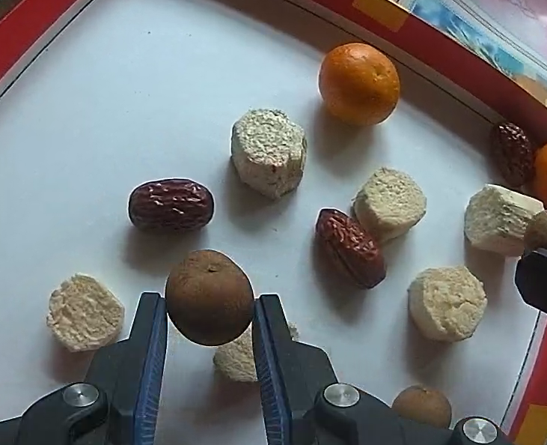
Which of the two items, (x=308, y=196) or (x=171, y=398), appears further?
(x=308, y=196)

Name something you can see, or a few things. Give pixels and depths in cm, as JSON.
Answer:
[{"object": "orange", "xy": [359, 83], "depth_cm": 16.4}, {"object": "small brown ball", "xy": [423, 405], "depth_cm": 14.3}]

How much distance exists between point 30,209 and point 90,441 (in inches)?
4.37

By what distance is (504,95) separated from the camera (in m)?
0.194

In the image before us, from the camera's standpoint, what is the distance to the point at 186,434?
0.140m

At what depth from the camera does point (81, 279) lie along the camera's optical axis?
13.5 cm

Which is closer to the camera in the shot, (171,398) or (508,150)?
(171,398)

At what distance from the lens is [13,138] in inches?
6.31

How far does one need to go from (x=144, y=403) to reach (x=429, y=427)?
0.055 meters

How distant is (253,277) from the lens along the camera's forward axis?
16.1 centimetres

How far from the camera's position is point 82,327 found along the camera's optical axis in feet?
0.434

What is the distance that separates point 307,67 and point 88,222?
0.113 metres

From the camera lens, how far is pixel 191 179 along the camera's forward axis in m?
0.168

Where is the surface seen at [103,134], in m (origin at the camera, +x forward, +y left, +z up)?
(0.168, 0.065, 0.034)

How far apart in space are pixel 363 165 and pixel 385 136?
0.019 m

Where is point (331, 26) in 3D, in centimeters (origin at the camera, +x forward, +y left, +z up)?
(20.7, -3.0, 9.3)

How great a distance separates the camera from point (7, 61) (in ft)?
0.520
